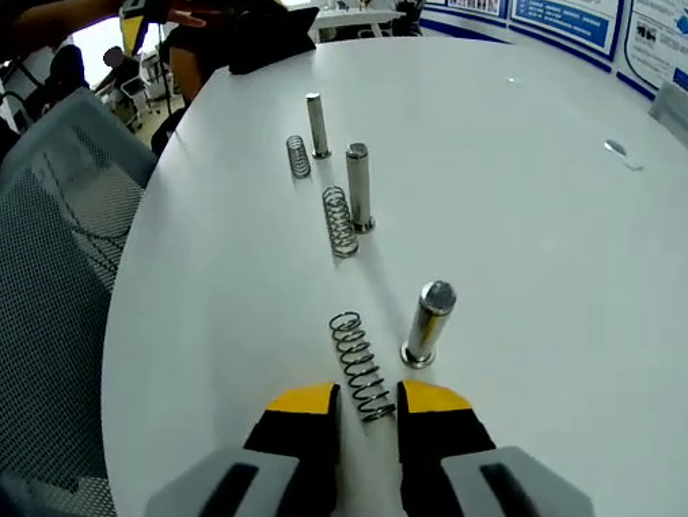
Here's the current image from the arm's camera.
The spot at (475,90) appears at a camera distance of 0.334 m.
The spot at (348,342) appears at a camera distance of 0.138 m.
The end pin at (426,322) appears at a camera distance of 0.090 m.
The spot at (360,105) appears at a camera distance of 0.308 m.
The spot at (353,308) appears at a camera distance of 0.149 m.
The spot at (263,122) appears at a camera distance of 0.306 m.
